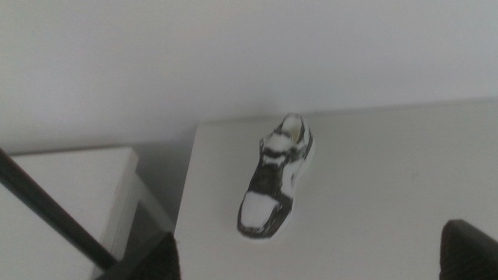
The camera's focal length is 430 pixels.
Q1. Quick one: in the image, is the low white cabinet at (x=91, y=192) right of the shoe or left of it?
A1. left

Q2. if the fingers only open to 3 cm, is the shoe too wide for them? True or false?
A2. True.

